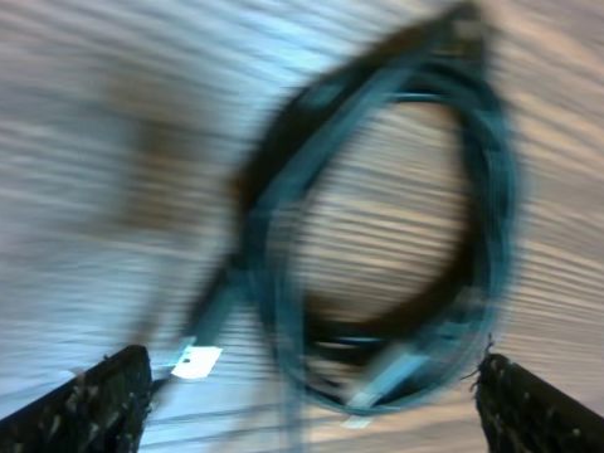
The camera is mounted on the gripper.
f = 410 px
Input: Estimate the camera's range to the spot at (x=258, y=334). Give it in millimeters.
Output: 154 mm
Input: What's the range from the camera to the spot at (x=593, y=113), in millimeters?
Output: 171 mm
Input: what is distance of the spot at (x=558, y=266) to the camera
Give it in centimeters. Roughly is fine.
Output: 19 cm
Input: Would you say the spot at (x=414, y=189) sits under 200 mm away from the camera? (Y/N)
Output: Y
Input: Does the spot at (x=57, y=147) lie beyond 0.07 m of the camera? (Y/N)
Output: Y
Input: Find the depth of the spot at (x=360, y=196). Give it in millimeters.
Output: 152 mm
